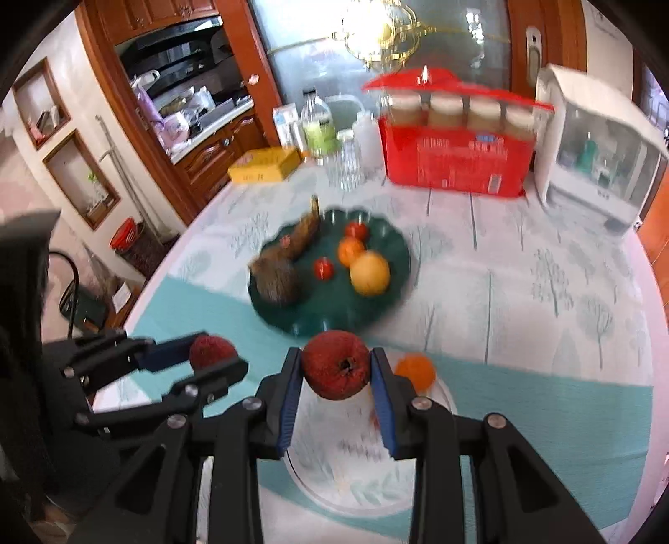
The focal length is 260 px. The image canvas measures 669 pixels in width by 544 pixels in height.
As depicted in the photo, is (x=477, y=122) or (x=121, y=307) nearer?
(x=477, y=122)

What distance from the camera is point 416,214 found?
1.381ft

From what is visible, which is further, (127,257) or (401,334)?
(127,257)

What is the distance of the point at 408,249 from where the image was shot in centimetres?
37.9

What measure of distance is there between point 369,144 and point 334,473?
1.910ft

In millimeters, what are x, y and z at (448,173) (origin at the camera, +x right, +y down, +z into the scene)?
(205, -209, 401)

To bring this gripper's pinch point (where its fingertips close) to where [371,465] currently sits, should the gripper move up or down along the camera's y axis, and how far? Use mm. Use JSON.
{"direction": "down", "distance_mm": 154}

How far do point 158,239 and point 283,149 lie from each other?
1.18 metres

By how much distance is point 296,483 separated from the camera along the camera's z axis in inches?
8.86

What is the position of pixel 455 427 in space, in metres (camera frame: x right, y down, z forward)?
(0.037, 0.043, 0.063)

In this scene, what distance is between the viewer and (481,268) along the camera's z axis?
1.090ft

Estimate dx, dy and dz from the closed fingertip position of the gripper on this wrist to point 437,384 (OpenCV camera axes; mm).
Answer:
(115, 74, 133)

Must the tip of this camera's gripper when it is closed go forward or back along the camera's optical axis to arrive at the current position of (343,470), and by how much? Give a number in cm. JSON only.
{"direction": "forward", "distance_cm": 9.9}

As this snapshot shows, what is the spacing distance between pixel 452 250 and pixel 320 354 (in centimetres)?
32.8

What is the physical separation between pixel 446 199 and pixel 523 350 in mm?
304

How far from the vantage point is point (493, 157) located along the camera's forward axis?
335mm

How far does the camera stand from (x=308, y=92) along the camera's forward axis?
45.1 cm

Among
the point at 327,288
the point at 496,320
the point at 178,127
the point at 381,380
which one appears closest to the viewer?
the point at 381,380

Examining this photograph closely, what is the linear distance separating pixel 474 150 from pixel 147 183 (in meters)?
1.50

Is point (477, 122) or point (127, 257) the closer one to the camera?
point (477, 122)

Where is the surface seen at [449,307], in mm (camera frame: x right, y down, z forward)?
(149, 26, 312)

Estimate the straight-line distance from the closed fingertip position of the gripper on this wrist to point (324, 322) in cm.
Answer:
19.9

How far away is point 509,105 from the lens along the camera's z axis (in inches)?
10.32

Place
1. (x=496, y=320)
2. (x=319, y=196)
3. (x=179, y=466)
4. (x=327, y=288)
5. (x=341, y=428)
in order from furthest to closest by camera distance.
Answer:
(x=319, y=196)
(x=327, y=288)
(x=496, y=320)
(x=341, y=428)
(x=179, y=466)

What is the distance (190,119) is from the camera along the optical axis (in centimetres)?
110.4

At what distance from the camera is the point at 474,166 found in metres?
0.37

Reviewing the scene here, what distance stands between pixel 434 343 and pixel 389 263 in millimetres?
130
